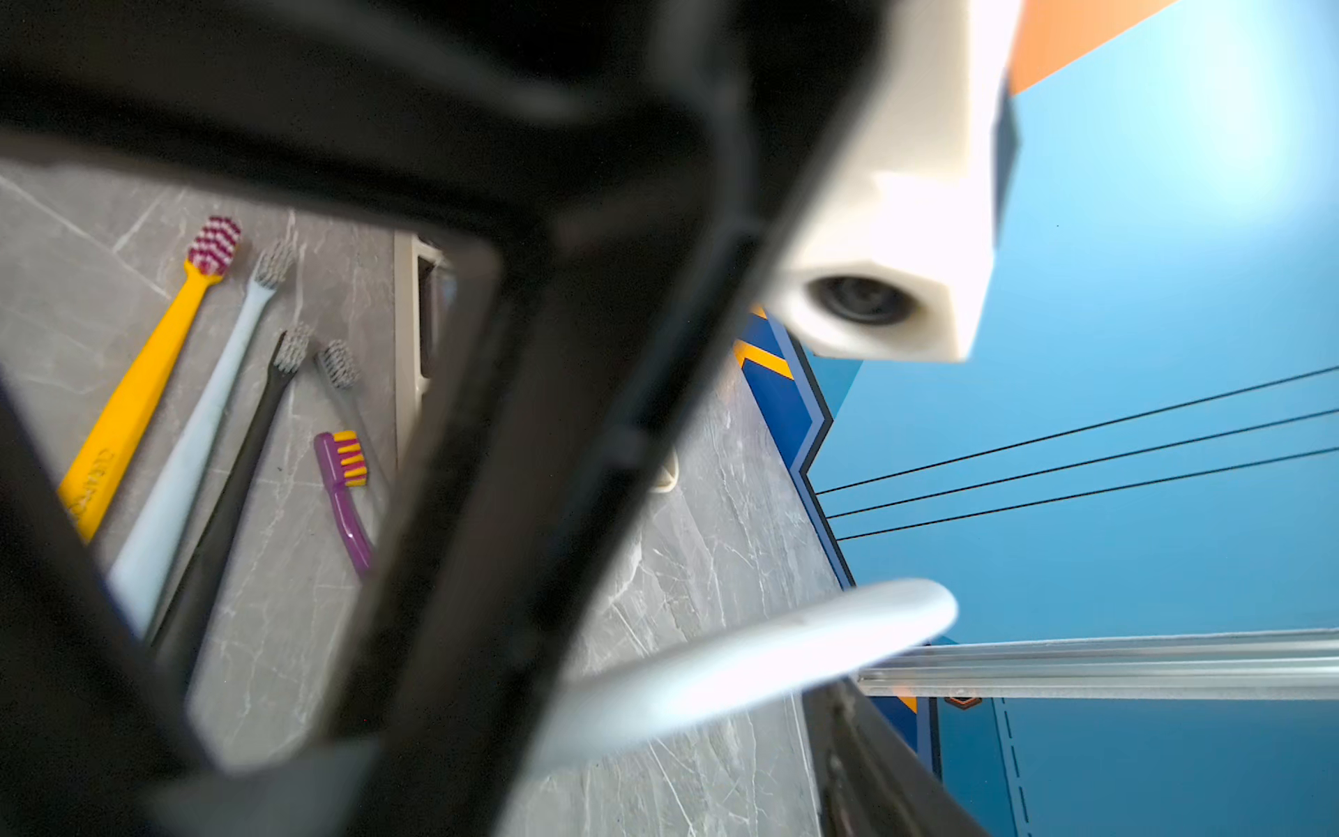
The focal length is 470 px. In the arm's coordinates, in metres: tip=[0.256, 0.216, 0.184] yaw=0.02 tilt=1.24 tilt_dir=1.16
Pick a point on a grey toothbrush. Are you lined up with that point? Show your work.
Grey toothbrush: pixel (337, 364)
Spot straight below the gripper: (330, 701)
Gap right in the picture: about -0.045 m
Gap up in the picture: about 0.127 m
Picture right, in the arm's axes = (cos(yaw), sin(yaw)) = (cos(0.02), sin(0.02)) = (1.000, 0.020)
Picture up, in the arm's axes = (-sin(yaw), cos(yaw)) = (-0.020, 1.000)
Move = gap right * picture right + gap up * picture up = -0.045 * (1.000, 0.020) + 0.127 * (-0.020, 1.000) = (-0.048, 0.126) m
Goal = tip + move = (0.256, 0.216) + (-0.048, 0.126) = (0.208, 0.342) m
Distance to move = sqrt((-0.048)^2 + 0.126^2) = 0.135 m
Lined up (within 0.02 m)? 0.135 >= 0.02, so no
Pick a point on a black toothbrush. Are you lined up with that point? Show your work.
Black toothbrush: pixel (178, 640)
Spot straight below the gripper: (330, 701)
Gap right in the picture: about -0.055 m
Gap up in the picture: about 0.014 m
Picture right, in the arm's axes = (cos(yaw), sin(yaw)) = (cos(0.02), sin(0.02)) = (1.000, 0.020)
Picture up, in the arm's axes = (-sin(yaw), cos(yaw)) = (-0.020, 1.000)
Move = gap right * picture right + gap up * picture up = -0.055 * (1.000, 0.020) + 0.014 * (-0.020, 1.000) = (-0.055, 0.013) m
Goal = tip + move = (0.256, 0.216) + (-0.055, 0.013) = (0.201, 0.229) m
Distance to move = sqrt((-0.055)^2 + 0.013^2) = 0.057 m
Lined up (within 0.02 m)? 0.057 >= 0.02, so no
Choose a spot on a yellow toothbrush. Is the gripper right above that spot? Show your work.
Yellow toothbrush: pixel (100, 466)
Spot straight below the gripper: (330, 701)
Gap right in the picture: about -0.095 m
Gap up in the picture: about 0.058 m
Picture right, in the arm's axes = (cos(yaw), sin(yaw)) = (cos(0.02), sin(0.02)) = (1.000, 0.020)
Picture up, in the arm's axes = (-sin(yaw), cos(yaw)) = (-0.020, 1.000)
Move = gap right * picture right + gap up * picture up = -0.095 * (1.000, 0.020) + 0.058 * (-0.020, 1.000) = (-0.096, 0.056) m
Goal = tip + move = (0.256, 0.216) + (-0.096, 0.056) = (0.160, 0.272) m
Distance to move = sqrt((-0.096)^2 + 0.056^2) = 0.111 m
Lined up (within 0.02 m)? 0.111 >= 0.02, so no
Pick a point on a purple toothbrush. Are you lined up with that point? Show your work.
Purple toothbrush: pixel (341, 463)
Spot straight below the gripper: (330, 701)
Gap right in the picture: about -0.030 m (measured in the arm's xy plane; from this camera angle, the point appears right of the landing spot)
Gap up in the picture: about 0.083 m
Picture right, in the arm's axes = (cos(yaw), sin(yaw)) = (cos(0.02), sin(0.02)) = (1.000, 0.020)
Picture up, in the arm's axes = (-sin(yaw), cos(yaw)) = (-0.020, 1.000)
Move = gap right * picture right + gap up * picture up = -0.030 * (1.000, 0.020) + 0.083 * (-0.020, 1.000) = (-0.032, 0.082) m
Goal = tip + move = (0.256, 0.216) + (-0.032, 0.082) = (0.224, 0.298) m
Distance to move = sqrt((-0.032)^2 + 0.082^2) = 0.088 m
Lined up (within 0.02 m)? 0.088 >= 0.02, so no
